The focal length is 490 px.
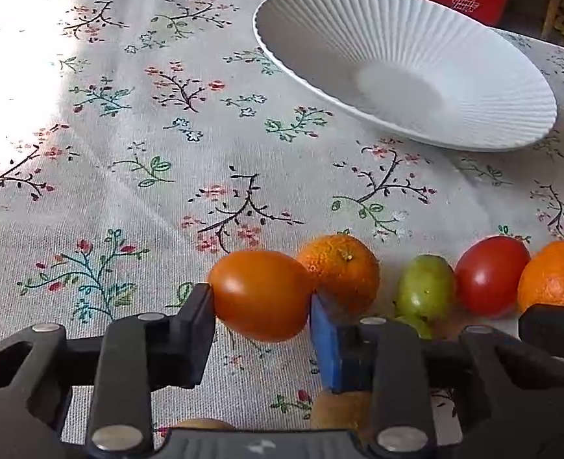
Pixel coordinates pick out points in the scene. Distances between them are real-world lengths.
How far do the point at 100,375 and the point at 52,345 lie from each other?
0.016 metres

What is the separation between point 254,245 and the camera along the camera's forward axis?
212mm

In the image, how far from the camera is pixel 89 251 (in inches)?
7.64

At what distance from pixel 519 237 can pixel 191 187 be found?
17.5cm

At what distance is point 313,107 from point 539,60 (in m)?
0.302

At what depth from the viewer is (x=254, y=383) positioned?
0.172 metres

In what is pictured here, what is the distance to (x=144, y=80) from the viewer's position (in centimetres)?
28.5

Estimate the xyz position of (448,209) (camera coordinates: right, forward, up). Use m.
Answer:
(0.089, 0.248, 0.009)

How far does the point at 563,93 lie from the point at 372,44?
0.209m

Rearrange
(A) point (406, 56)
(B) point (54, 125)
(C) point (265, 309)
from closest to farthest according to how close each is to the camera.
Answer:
(C) point (265, 309), (B) point (54, 125), (A) point (406, 56)

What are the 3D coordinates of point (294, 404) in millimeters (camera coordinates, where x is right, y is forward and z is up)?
(5, 169, -64)

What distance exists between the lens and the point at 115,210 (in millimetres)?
212

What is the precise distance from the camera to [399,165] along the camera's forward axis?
26.2cm

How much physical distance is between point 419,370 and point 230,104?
0.760 feet

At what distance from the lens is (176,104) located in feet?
0.891

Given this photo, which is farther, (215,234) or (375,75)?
(375,75)

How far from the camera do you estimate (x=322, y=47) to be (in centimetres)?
31.3

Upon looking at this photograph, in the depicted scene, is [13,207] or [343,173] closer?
[13,207]

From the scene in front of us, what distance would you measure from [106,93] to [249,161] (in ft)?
0.331

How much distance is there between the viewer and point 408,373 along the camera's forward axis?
0.272 feet

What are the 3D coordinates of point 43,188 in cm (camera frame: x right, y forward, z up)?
(-11.4, 21.1, 1.8)

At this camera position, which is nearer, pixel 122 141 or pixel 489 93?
pixel 122 141

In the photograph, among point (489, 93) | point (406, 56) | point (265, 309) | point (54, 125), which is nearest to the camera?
point (265, 309)
